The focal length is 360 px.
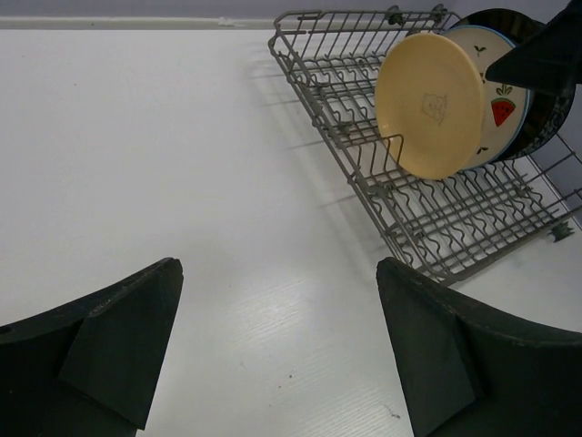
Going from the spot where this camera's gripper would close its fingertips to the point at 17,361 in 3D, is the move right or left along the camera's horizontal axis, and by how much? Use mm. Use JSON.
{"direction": "left", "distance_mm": 43}

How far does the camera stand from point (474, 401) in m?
0.072

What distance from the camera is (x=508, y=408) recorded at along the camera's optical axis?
0.208 ft

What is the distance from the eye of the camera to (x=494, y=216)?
58.5cm

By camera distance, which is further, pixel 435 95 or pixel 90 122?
pixel 435 95

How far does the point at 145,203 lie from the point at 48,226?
98 millimetres

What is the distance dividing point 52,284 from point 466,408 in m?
0.386

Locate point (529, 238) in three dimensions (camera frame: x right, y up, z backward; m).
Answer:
(0.347, -0.021, -0.517)

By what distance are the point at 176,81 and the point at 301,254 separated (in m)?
0.311

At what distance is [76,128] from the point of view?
0.430 meters

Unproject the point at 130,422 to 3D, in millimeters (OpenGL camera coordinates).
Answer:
(-48, -58, -103)

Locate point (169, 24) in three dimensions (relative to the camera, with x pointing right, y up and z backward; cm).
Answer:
(-20.1, 32.3, -57.1)

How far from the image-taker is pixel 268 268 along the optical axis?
0.425 metres

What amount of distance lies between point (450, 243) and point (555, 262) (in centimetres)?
21.9

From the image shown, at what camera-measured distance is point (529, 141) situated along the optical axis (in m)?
0.490

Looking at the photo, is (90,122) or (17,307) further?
(90,122)

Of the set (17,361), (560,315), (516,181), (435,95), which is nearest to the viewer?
(17,361)

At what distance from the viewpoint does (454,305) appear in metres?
0.090

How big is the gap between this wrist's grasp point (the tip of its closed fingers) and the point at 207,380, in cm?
25.8

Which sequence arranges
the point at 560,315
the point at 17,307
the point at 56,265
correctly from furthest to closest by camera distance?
the point at 560,315, the point at 56,265, the point at 17,307

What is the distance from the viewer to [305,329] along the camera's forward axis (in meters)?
0.407

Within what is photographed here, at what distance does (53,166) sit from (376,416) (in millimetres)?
457

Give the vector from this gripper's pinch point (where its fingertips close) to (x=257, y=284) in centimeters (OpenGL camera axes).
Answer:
(-3.6, -5.4, -26.3)

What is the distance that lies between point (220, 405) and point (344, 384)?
0.136 meters

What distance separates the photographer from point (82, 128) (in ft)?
1.418

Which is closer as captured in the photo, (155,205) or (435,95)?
(155,205)

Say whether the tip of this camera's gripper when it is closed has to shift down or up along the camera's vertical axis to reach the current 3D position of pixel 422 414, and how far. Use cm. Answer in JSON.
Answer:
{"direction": "down", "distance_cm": 3.9}
